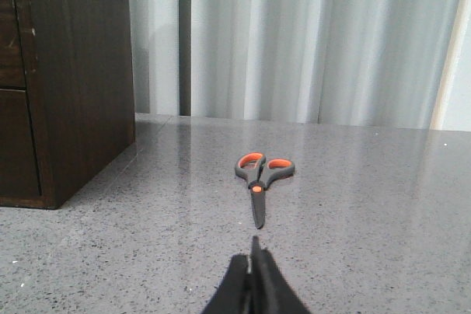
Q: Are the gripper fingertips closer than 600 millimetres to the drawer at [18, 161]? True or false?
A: true
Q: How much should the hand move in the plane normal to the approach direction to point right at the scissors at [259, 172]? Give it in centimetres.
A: 1.2 centimetres right, 9.7 centimetres down
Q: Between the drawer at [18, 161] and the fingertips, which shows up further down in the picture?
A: the fingertips
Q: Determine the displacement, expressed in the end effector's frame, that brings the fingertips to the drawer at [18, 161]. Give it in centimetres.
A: 21.1 centimetres left, 3.8 centimetres down, 23.3 centimetres forward
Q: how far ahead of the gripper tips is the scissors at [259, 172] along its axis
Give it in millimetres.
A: 367 millimetres
